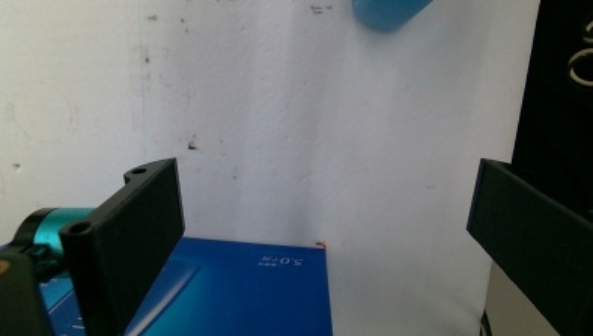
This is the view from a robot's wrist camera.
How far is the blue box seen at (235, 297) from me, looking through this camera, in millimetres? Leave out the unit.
201

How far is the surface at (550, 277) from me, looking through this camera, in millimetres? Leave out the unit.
73

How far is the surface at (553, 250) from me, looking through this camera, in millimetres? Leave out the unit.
72

